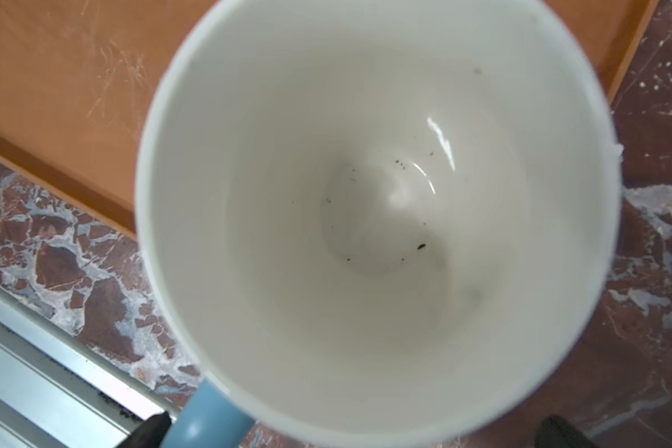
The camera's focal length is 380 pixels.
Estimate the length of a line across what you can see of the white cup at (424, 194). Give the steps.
Physical span ≈ 8.3 cm
Edge pixels: (137, 180), (618, 205)
Span in the image = √((618 − 137)² + (205 − 180)²) = 482 px
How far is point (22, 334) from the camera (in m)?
0.185
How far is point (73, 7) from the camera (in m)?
0.187
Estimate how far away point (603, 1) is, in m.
0.164
